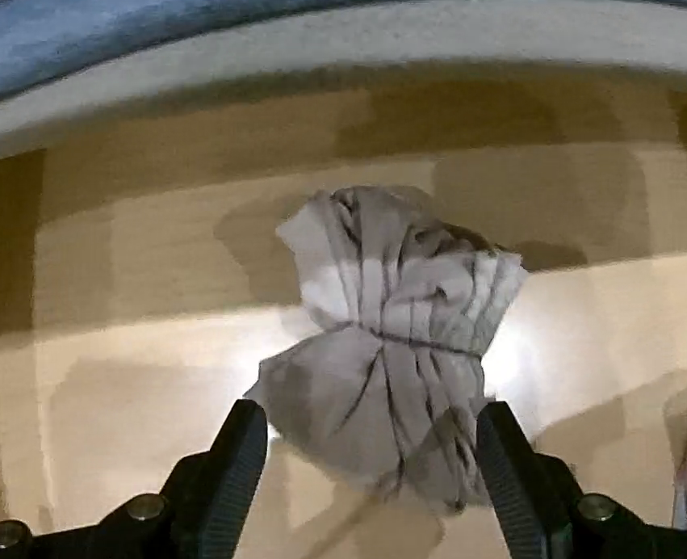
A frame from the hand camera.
Find the distance between pixel column 509, row 117 and pixel column 80, row 300. Give it in millimetres.
Answer: 206 mm
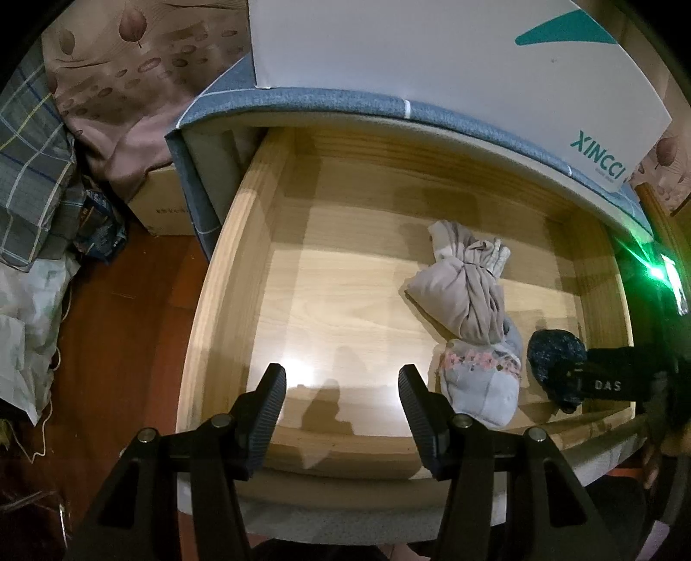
Find the distance between pixel column 419, row 345 and pixel column 132, row 324. Give it in millimetres.
Answer: 657 mm
